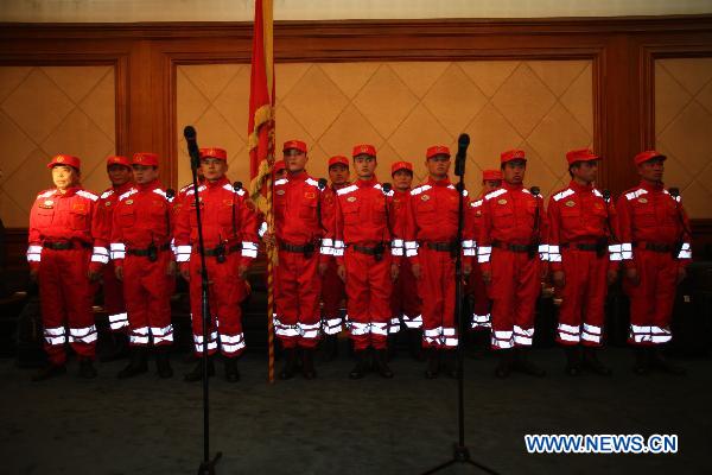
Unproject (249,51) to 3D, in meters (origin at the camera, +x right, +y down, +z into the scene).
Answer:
(-1.36, -2.38, 6.57)

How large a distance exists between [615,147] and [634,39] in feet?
4.56

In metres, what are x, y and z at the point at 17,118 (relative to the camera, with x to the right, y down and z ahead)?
(-4.38, -1.54, 6.64)

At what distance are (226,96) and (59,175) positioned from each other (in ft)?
8.52

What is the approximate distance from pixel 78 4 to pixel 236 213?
4423 millimetres

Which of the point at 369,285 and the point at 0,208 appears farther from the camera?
the point at 0,208

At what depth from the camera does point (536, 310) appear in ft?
17.7

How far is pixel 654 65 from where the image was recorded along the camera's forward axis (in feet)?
21.5

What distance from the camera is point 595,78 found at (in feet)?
21.5

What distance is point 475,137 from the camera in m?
6.60

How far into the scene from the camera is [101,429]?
3.23 meters

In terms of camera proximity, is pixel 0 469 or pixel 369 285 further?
pixel 369 285

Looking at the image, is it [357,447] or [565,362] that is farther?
[565,362]

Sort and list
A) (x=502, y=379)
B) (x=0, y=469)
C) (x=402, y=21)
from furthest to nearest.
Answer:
(x=402, y=21)
(x=502, y=379)
(x=0, y=469)

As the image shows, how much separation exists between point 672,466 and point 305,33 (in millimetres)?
5852

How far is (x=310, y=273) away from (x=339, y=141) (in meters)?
2.73

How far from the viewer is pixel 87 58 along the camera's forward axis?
6566mm

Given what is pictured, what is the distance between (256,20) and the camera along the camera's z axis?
13.7 ft

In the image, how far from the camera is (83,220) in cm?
450

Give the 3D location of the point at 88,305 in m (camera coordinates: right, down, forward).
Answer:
(-2.34, 0.60, 4.49)

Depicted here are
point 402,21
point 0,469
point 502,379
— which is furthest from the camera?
point 402,21

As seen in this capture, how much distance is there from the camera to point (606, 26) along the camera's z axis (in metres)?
6.49

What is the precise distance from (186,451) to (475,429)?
1.71 m
